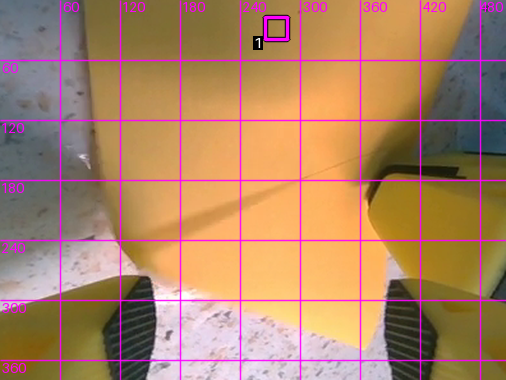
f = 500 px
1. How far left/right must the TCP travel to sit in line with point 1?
Something like 0.001 meters right.
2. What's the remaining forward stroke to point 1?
Roughly 0.032 meters.
